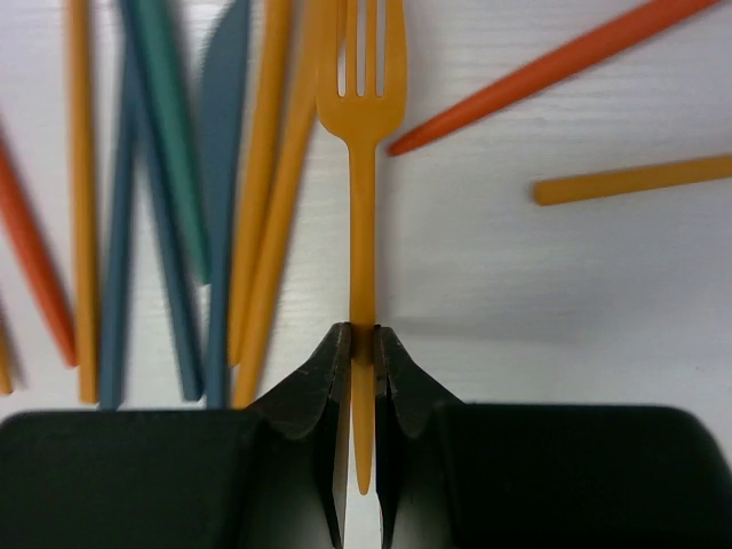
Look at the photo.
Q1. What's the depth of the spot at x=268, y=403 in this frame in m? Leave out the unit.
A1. 0.083

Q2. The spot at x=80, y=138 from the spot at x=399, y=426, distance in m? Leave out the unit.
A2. 0.134

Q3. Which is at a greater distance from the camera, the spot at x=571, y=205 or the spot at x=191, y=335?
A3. spot at x=191, y=335

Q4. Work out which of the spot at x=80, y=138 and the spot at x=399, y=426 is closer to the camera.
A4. spot at x=399, y=426

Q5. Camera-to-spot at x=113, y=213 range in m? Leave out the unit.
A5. 0.146

